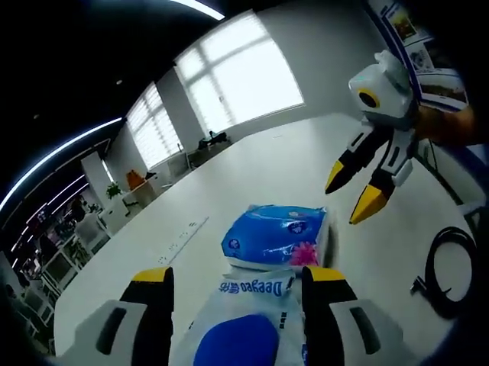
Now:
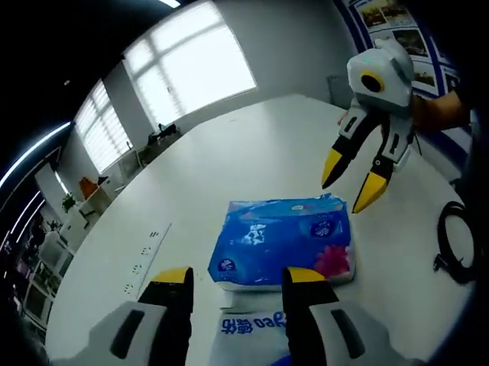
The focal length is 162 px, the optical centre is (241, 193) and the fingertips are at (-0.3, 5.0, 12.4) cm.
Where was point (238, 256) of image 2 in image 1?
[242, 239]
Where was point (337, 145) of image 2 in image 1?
[342, 157]
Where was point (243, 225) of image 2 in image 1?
[250, 219]
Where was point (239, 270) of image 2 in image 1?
[242, 249]
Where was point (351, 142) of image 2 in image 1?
[355, 155]
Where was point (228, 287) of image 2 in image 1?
[234, 262]
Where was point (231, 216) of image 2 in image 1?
[247, 212]
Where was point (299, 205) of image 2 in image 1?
[296, 212]
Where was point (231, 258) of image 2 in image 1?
[238, 239]
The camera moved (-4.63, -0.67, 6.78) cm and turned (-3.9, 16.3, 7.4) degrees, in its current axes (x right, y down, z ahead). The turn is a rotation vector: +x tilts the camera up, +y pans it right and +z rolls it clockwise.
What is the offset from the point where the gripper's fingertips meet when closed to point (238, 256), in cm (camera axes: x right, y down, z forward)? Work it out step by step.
Same point in image 1: (242, 239)
Lens distortion: small
With the camera's turn undone = (242, 239) rotated by (3.9, -16.3, -7.4) degrees = (201, 231)
Parallax in x = 201 - 238 = -37 px
Pixels from centre = 201 - 241 = -40 px
Depth = (focal length * move right - pixels from centre * move ahead) / parallax = (162 * (-4.63) - (-40) * 6.78) / (-37) = (-750.06 - (-271.2)) / (-37) = -478.86 / (-37) = 12.9 cm
Right of the camera ≈ -0.3 cm
Down from the camera ≈ 5.3 cm
Offset = (right, down, depth) - fingertips = (-0.3, 5.3, 12.9) - (-0.3, 5.0, 12.4) = (0.0, 0.3, 0.5) cm
Would the fingertips close on that exact spot? yes
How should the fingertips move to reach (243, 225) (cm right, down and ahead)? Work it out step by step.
Same point in image 1: (250, 219)
Lens distortion: small
With the camera's turn undone = (250, 219) rotated by (3.9, -16.3, -7.4) degrees = (206, 210)
Parallax in x = 206 - 243 = -37 px
Pixels from centre = 206 - 241 = -35 px
Depth = (focal length * move right - pixels from centre * move ahead) / parallax = (162 * (-4.63) - (-35) * 6.78) / (-37) = (-750.06 - (-237.3)) / (-37) = -512.76 / (-37) = 13.9 cm
Right of the camera = (x - centre x) * depth / focal length = (243 - 241) * 13.9 / 162 = 0.2 cm
Down from the camera = (y - centre y) * depth / focal length = (225 - 193) * 13.9 / 162 = 2.7 cm
Offset = (right, down, depth) - fingertips = (0.2, 2.7, 13.9) - (-0.3, 5.0, 12.4) = (0.5, -2.3, 1.5) cm
Would the fingertips close on that exact spot? no
